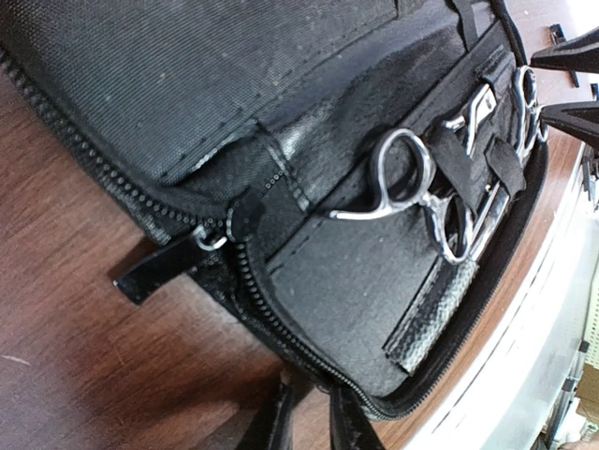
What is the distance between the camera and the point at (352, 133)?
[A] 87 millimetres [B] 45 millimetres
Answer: A
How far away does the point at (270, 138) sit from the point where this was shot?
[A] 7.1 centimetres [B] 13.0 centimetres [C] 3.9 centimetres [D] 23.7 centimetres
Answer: A
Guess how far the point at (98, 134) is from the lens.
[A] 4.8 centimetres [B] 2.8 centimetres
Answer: A
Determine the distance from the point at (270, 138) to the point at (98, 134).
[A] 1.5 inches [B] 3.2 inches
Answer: A
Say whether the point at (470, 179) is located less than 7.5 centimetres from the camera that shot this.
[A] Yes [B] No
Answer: B
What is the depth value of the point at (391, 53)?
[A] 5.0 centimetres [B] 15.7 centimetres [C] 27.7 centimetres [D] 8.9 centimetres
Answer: D
